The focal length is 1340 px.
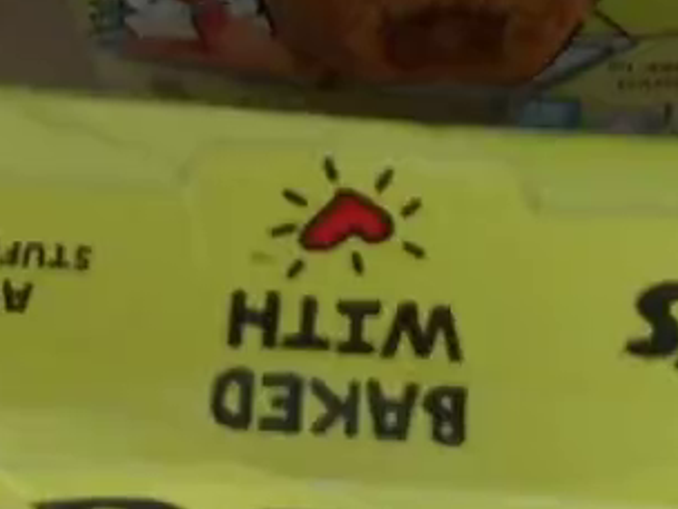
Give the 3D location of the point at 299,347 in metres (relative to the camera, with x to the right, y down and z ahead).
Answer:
(-0.004, 0.010, 0.152)

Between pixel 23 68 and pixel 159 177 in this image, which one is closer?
pixel 159 177

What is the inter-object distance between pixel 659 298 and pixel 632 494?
0.073ft

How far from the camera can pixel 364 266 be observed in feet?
0.507

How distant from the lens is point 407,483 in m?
0.149

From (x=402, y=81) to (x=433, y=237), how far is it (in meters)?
0.140

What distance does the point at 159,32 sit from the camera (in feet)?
0.928

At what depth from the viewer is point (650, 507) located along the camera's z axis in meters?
0.148

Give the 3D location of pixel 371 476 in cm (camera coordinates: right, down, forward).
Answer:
(0.4, 2.5, 14.9)

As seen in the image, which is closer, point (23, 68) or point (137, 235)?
point (137, 235)

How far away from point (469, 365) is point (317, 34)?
0.456ft

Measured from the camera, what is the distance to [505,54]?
0.280m

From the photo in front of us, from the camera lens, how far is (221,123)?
6.35 inches

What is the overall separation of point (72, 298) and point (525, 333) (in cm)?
5.2

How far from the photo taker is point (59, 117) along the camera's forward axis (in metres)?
0.162

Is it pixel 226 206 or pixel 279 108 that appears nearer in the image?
pixel 226 206

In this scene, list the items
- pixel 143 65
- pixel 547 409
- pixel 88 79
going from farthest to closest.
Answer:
1. pixel 88 79
2. pixel 143 65
3. pixel 547 409

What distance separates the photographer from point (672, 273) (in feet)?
0.505

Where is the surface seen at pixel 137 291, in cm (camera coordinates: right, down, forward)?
(-2.3, 0.4, 15.4)

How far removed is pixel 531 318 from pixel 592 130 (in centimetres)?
16.3

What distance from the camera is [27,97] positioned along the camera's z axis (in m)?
0.165

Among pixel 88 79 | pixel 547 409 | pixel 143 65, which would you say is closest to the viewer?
pixel 547 409

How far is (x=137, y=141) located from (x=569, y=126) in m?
0.165
